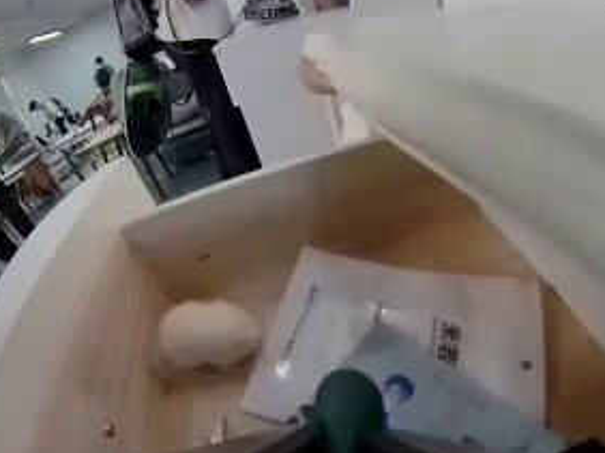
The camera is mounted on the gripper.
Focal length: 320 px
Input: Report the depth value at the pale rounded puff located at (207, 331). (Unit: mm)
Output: approximately 169 millimeters
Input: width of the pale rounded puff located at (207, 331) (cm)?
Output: approximately 4 centimeters
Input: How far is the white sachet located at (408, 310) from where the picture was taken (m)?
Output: approximately 0.18 meters
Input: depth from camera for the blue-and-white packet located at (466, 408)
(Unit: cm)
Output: approximately 14 centimeters
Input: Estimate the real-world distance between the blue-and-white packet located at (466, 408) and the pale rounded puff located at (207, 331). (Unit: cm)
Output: approximately 14 centimeters
